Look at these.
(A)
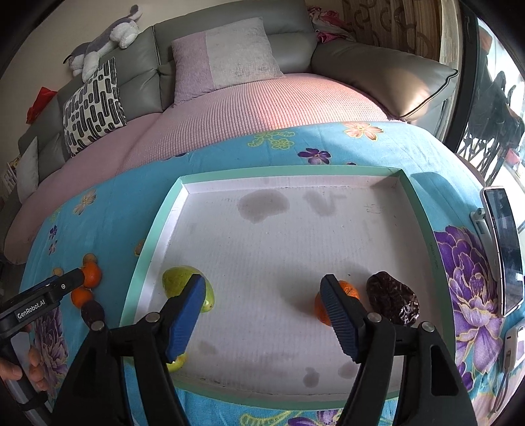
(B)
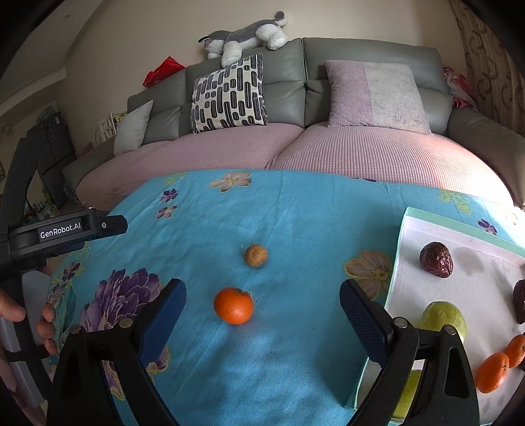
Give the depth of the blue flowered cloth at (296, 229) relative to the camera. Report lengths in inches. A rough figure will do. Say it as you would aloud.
Ten inches

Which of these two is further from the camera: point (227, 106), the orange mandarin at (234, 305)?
Point (227, 106)

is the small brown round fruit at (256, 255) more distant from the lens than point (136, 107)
No

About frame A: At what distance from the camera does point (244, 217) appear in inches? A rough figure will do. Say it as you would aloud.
Nine inches

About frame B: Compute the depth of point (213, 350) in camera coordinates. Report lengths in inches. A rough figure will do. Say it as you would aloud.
Six inches

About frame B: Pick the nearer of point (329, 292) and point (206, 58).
Point (329, 292)

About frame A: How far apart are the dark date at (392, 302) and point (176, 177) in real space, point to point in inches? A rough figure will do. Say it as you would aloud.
Thirteen inches

